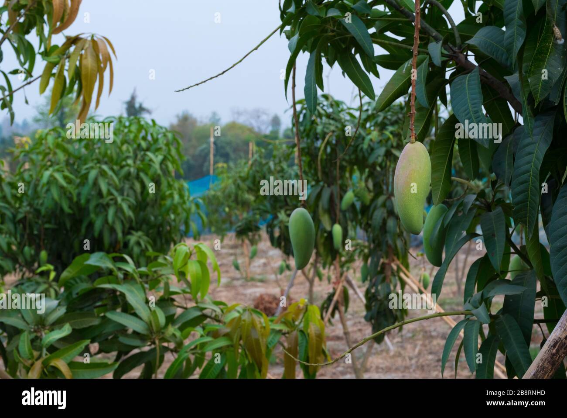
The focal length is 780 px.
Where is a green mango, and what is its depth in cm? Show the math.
Pixel: (411, 185)
Edges: (409, 232), (415, 142)
Size in the image = √((415 - 409)² + (232 - 142)²) = 90 px
Physical size ≈ 11.9 cm
Depth = focal length · physical size / size in the image = 780 · 11.9 / 90 = 103.1 cm
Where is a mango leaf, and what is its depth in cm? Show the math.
Pixel: (531, 170)
Edges: (521, 222), (541, 114)
Size in the image = √((541 - 521)² + (222 - 114)²) = 110 px
Physical size ≈ 16.1 cm
Depth = focal length · physical size / size in the image = 780 · 16.1 / 110 = 114.2 cm
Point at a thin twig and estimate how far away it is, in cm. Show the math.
Pixel: (383, 332)
Edges: (298, 361), (470, 312)
Size in the image = √((470 - 298)² + (361 - 312)²) = 179 px
Physical size ≈ 25.4 cm
Depth = focal length · physical size / size in the image = 780 · 25.4 / 179 = 110.7 cm
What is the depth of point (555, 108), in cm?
118.1
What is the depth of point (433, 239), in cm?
147.2
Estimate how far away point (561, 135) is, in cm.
121.7
